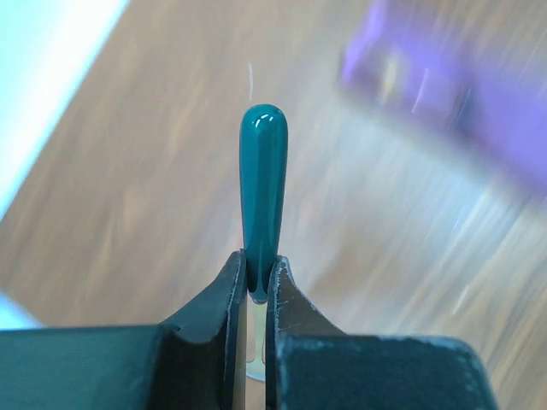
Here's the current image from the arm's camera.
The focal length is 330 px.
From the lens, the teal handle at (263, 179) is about 10.7 cm away.
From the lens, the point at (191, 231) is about 36.8 cm away.
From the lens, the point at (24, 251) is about 40.3 cm away.
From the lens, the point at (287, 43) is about 35.6 cm away.
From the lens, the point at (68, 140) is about 39.7 cm away.
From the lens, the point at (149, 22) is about 38.4 cm away.
